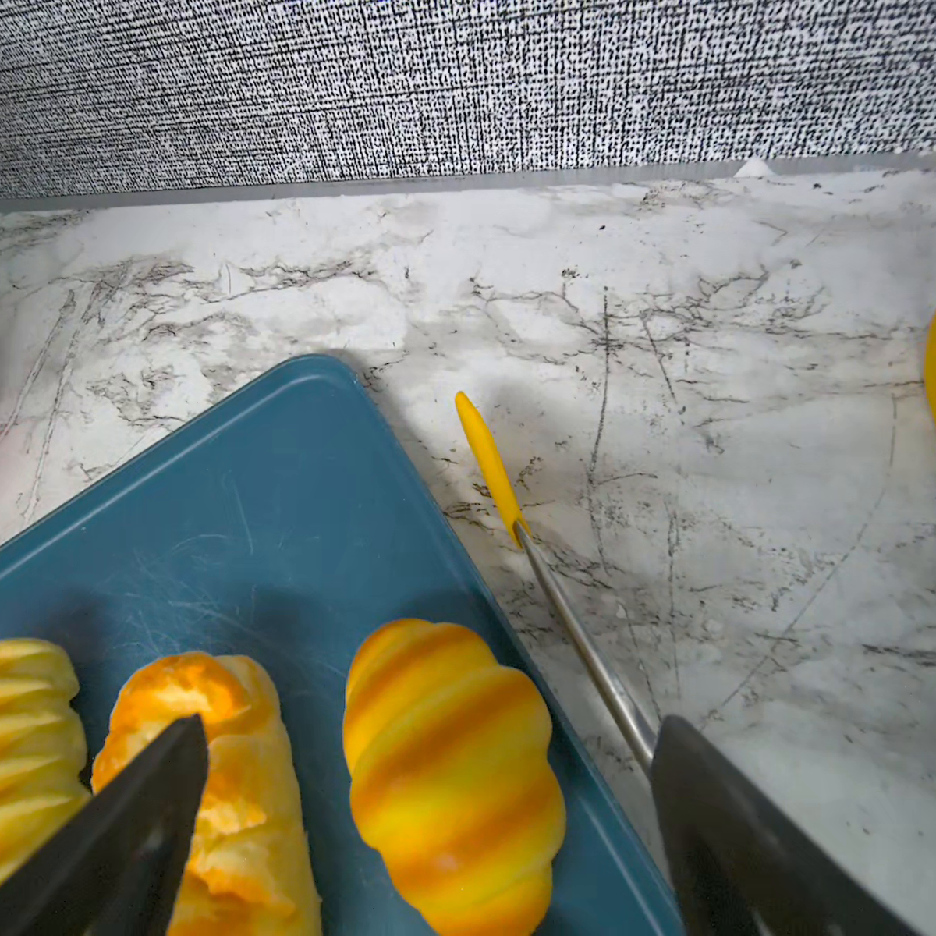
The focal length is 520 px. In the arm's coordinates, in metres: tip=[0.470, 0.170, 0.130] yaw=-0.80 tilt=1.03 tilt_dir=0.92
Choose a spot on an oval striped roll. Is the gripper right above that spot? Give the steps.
Oval striped roll: pixel (452, 779)
Spot straight below the gripper: (483, 768)
Error right in the image ≈ -0.008 m
Error up in the image ≈ -0.002 m
Image right, in the arm's axes = (cos(yaw), sin(yaw)) = (cos(-0.80), sin(-0.80)) = (0.697, -0.717)
Image up, in the arm's axes = (-sin(yaw), cos(yaw)) = (0.717, 0.697)
Move = error right · image right + error up · image up = -0.008 · (0.697, -0.717) + (-0.002) · (0.717, 0.697) = (-0.007, 0.004) m
Goal = tip + move = (0.470, 0.170) + (-0.007, 0.004) = (0.463, 0.174) m
Distance to move = √((-0.007)² + 0.004²) = 0.008 m
Lined up (within 0.02 m)? 0.008 < 0.02, so yes
